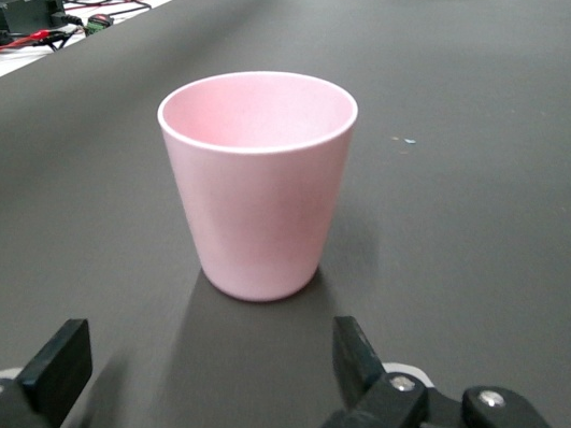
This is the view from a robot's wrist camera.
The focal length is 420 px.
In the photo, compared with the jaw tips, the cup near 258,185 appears higher.
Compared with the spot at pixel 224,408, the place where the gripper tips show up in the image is higher.
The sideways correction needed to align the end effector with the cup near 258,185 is 0.017 metres to the right.
